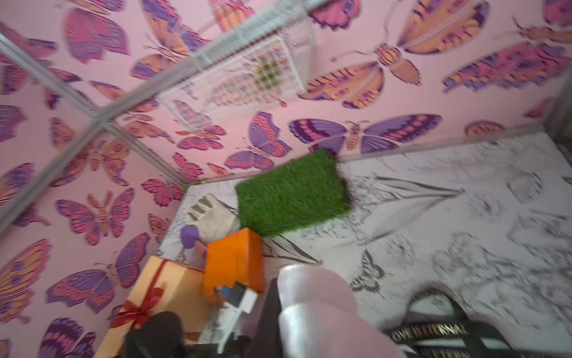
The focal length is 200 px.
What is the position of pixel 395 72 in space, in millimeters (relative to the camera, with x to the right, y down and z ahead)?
(247, -206, 432)

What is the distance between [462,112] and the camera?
0.47 m

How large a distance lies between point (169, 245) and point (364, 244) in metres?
0.70

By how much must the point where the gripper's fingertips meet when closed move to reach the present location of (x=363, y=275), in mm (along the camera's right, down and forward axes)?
(174, 145, 329)

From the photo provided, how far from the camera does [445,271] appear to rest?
1.210ft

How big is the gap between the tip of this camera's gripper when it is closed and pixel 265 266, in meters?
0.48

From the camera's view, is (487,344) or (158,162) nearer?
(487,344)

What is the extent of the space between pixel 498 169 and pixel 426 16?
0.32m

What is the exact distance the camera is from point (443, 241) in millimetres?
395

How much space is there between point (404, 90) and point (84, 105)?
0.97 m

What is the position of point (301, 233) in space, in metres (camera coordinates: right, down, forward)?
(0.055, 0.145, 0.543)

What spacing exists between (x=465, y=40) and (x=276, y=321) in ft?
1.75

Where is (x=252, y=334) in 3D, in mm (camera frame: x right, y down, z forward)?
(-64, 337, 458)

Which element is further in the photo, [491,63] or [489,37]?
[491,63]

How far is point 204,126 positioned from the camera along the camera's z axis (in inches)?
26.36

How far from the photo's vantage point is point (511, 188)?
39.2cm

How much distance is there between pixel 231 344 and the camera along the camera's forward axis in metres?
0.32

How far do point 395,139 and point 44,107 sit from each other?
104.7 cm

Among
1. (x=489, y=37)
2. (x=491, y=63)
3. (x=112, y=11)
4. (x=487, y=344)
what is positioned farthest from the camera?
(x=112, y=11)

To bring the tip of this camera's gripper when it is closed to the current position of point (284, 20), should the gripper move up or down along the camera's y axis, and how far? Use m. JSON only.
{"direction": "up", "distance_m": 0.318}

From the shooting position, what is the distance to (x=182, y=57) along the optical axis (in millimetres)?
505

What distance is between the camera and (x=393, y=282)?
0.39 m

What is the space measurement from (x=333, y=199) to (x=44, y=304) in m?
0.86

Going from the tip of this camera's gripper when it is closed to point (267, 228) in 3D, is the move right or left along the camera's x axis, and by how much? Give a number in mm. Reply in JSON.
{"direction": "left", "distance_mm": 38}

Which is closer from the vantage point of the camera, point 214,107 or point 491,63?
point 491,63

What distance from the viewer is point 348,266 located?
447 mm

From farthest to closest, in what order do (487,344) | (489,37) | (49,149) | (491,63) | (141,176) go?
(141,176)
(49,149)
(491,63)
(489,37)
(487,344)
